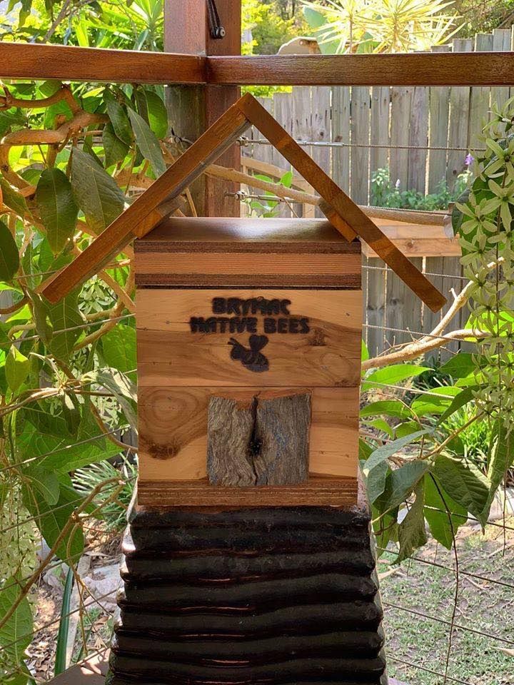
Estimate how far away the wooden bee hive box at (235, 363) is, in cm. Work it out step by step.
Endpoints: (247, 219), (247, 506)
True span ≈ 28.9 cm
Apparent span = 506 − 219 = 287 px
Focal length ≈ 780 px
Depth = focal length × true span / apparent span = 780 × 28.9 / 287 = 78.5 cm
